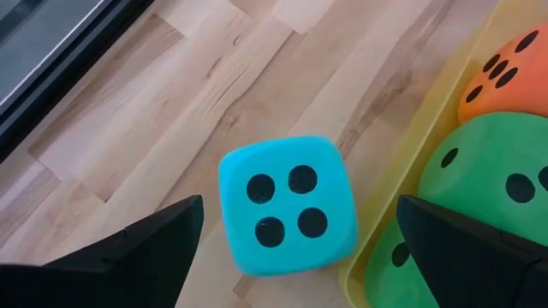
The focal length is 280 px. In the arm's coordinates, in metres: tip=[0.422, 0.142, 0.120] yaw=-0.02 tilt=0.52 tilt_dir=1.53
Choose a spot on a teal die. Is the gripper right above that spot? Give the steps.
Teal die: pixel (288, 206)
Spot straight below the gripper: (293, 205)
Error right in the image ≈ -0.004 m
Error up in the image ≈ -0.001 m
Image right, in the arm's axes = (cos(yaw), sin(yaw)) = (cos(-0.02), sin(-0.02)) = (1.000, -0.020)
Image up, in the arm's axes = (-sin(yaw), cos(yaw)) = (0.020, 1.000)
Move = error right · image right + error up · image up = -0.004 · (1.000, -0.020) + (-0.001) · (0.020, 1.000) = (-0.004, -0.001) m
Goal = tip + move = (0.422, 0.142) + (-0.004, -0.001) = (0.418, 0.141) m
Distance to move = √((-0.004)² + (-0.001)²) = 0.004 m
Lined up (within 0.02 m)? 0.004 < 0.02, so yes
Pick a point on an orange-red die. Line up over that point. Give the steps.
Orange-red die: pixel (507, 88)
Spot straight below the gripper: (293, 205)
Error right in the image ≈ 0.154 m
Error up in the image ≈ 0.080 m
Image right, in the arm's axes = (cos(yaw), sin(yaw)) = (cos(-0.02), sin(-0.02)) = (1.000, -0.020)
Image up, in the arm's axes = (-sin(yaw), cos(yaw)) = (0.020, 1.000)
Move = error right · image right + error up · image up = 0.154 · (1.000, -0.020) + 0.080 · (0.020, 1.000) = (0.156, 0.077) m
Goal = tip + move = (0.422, 0.142) + (0.156, 0.077) = (0.578, 0.219) m
Distance to move = √(0.156² + 0.077²) = 0.174 m
Lined up to begin with (within 0.02 m)? 0.174 ≥ 0.02, so no
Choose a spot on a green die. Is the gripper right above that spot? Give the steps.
Green die: pixel (484, 179)
Spot straight below the gripper: (293, 205)
Error right in the image ≈ 0.116 m
Error up in the image ≈ 0.014 m
Image right, in the arm's axes = (cos(yaw), sin(yaw)) = (cos(-0.02), sin(-0.02)) = (1.000, -0.020)
Image up, in the arm's axes = (-sin(yaw), cos(yaw)) = (0.020, 1.000)
Move = error right · image right + error up · image up = 0.116 · (1.000, -0.020) + 0.014 · (0.020, 1.000) = (0.116, 0.012) m
Goal = tip + move = (0.422, 0.142) + (0.116, 0.012) = (0.538, 0.154) m
Distance to move = √(0.116² + 0.012²) = 0.117 m
Lined up (within 0.02 m)? 0.117 ≥ 0.02, so no
